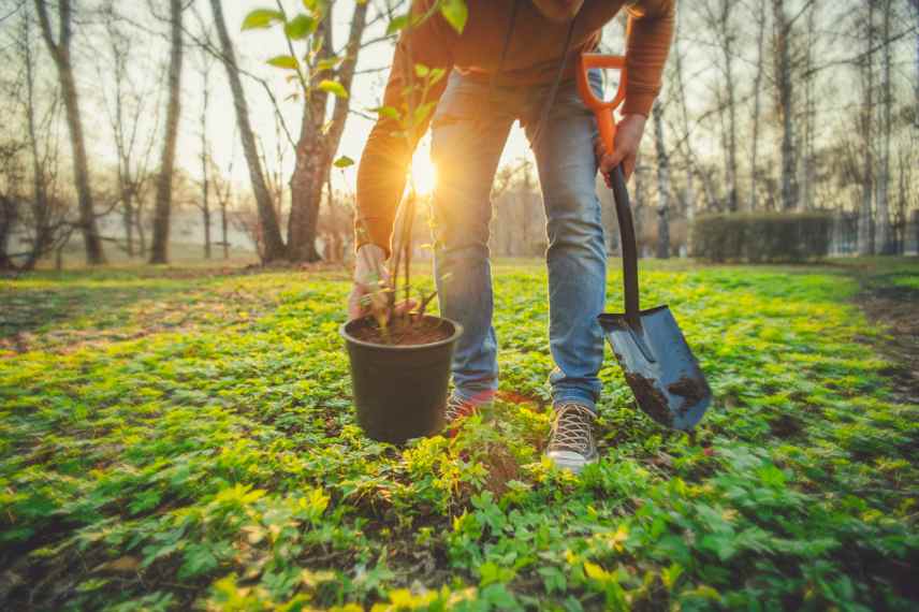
(1) Out of the black plastic pot at <399, 383> and the blue jeans at <567, 230>, which one is the farther away?
Solution: blue jeans
(2) Camera distance of the shovel at <654, 326> in metres? Digits only.
Solution: 1.31
(3) How far does the shovel handle at <617, 171> lie from the point of view of this shot in metres? Digits only.
Solution: 1.36
(4) how about point <498, 468>, is it farther than 0.51 m from the camera
Reply YES or NO.
Solution: YES
(5) Which one's nearer, point <569, 206> or point <755, 507>?
Solution: point <755, 507>
